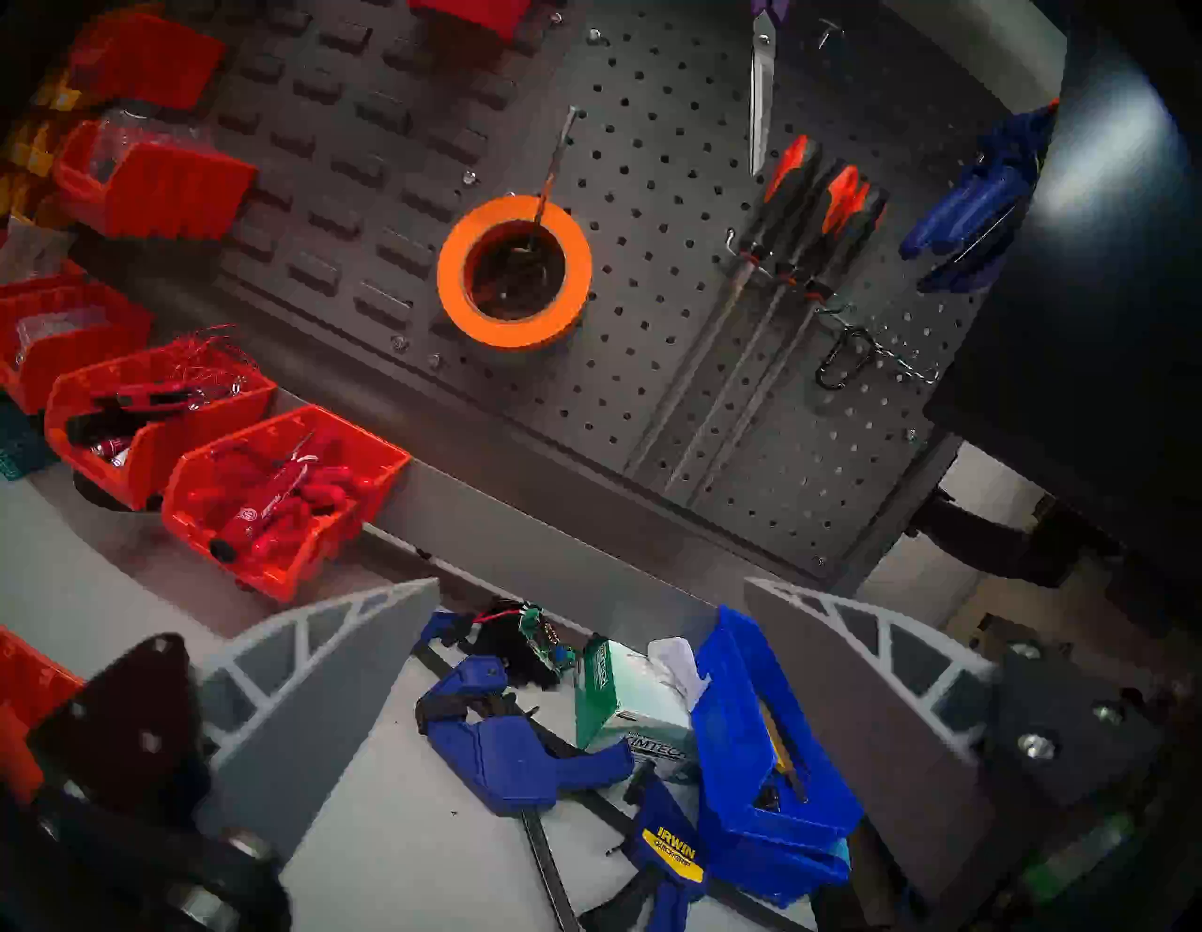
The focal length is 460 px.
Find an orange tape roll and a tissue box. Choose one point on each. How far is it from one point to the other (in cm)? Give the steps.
Orange tape roll: at (498, 221), depth ≈ 32.9 cm
Tissue box: at (623, 700), depth ≈ 38.0 cm
Offset in the image plane ≈ 39.7 cm
Depth offset = 38.0 - 32.9 = 5.1 cm
Straight-line distance = sqrt(offset in the image plane^2 + depth offset^2) = sqrt(39.7^2 + 5.1^2) = 40.0 cm
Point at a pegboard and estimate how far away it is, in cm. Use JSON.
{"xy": [365, 108], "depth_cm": 33.8}
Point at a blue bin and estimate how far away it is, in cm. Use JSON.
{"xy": [736, 755], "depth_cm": 31.0}
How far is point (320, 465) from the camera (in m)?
0.345
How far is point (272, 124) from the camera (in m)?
0.340
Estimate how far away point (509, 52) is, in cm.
32.5
